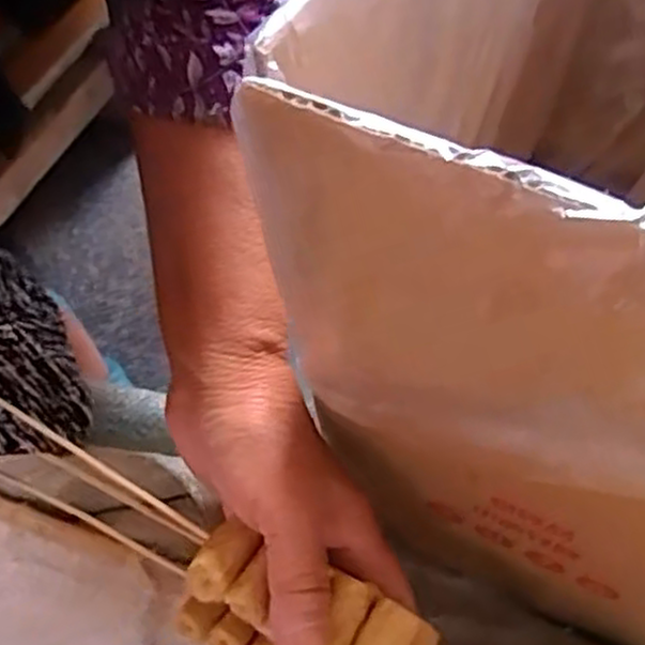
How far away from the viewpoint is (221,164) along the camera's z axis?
30.8cm

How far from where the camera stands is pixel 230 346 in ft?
1.014

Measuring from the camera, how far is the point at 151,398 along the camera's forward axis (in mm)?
435

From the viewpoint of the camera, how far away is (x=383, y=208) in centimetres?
17.2

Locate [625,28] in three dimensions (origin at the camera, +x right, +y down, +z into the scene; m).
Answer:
(0.161, -0.156, 0.423)

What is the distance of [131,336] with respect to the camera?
1.750 ft

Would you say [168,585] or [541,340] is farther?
[168,585]

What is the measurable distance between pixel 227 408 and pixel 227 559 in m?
0.061

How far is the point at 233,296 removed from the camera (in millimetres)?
310

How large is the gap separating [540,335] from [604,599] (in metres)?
0.218

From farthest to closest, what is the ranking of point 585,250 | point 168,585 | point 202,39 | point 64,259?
point 64,259 → point 168,585 → point 202,39 → point 585,250

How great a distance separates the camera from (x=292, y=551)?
28.9 cm

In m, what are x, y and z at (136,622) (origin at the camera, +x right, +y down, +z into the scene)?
(-0.098, 0.158, 0.419)

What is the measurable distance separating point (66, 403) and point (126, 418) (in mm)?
60

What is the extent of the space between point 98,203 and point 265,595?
1.231ft

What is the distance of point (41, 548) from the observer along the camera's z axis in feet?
1.343

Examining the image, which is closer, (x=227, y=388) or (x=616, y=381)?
(x=616, y=381)

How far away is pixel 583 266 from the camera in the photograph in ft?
0.502

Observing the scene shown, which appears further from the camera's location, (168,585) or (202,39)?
(168,585)

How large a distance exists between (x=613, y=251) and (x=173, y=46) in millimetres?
215

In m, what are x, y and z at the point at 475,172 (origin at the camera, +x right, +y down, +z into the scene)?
(0.030, -0.029, 0.155)

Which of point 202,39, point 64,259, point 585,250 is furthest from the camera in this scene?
point 64,259

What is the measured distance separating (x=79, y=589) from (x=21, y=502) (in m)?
0.055
